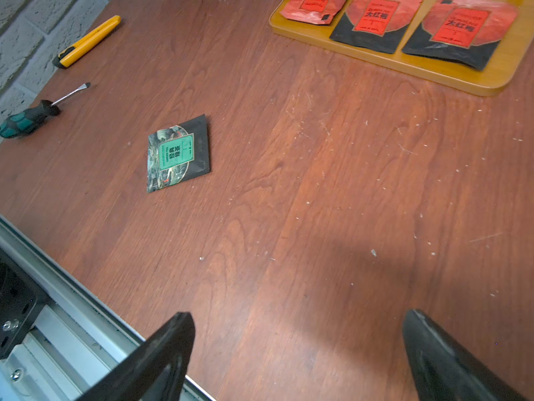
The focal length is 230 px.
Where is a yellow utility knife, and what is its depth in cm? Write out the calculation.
Pixel: (80, 47)
Opposite edges: (56, 66), (119, 16)
Apparent size = sqrt((119 - 56)^2 + (66 - 16)^2) = 80 px
Actual size ≈ 15.5 cm
Depth = focal length * actual size / apparent size = 230 * 15.5 / 80 = 44.6 cm
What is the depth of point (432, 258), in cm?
18.9
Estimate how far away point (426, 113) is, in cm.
23.2
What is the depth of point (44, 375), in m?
0.232
